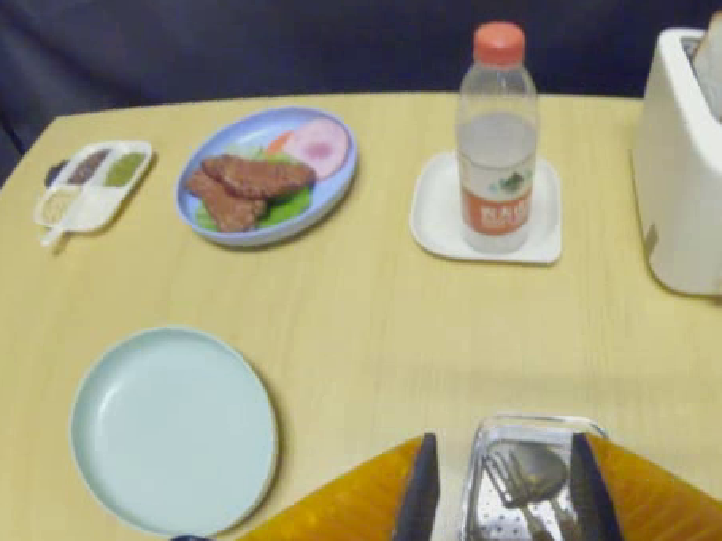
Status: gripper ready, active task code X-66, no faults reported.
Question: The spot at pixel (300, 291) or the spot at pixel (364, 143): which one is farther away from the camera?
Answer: The spot at pixel (364, 143)

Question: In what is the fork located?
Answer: The fork is in a rectangular metal tray.

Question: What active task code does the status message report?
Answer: The active task code is X-66.

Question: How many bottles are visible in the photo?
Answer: There is one bottle visible.

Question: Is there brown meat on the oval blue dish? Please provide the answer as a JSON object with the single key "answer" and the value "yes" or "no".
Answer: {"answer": "yes"}

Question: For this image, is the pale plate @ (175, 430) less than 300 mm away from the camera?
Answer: No

